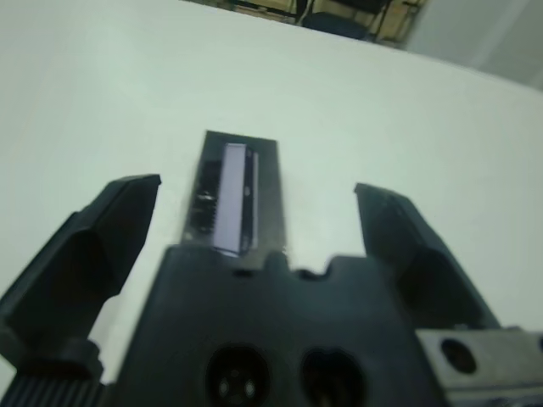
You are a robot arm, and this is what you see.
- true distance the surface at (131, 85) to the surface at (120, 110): 4.5 cm
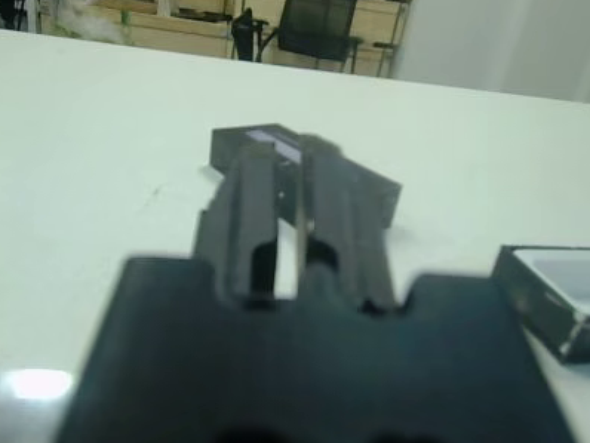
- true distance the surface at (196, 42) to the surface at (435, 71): 139.8 cm
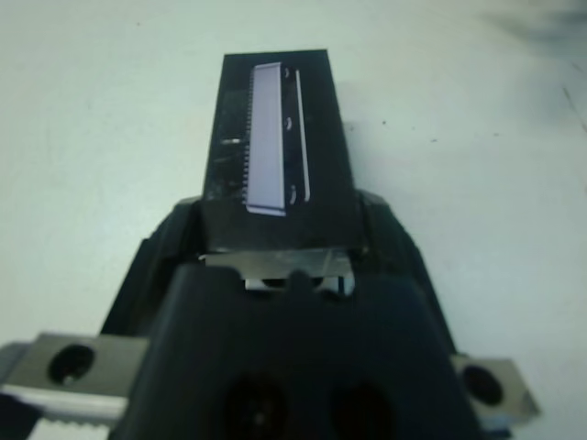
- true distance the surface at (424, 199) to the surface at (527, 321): 8.1 cm
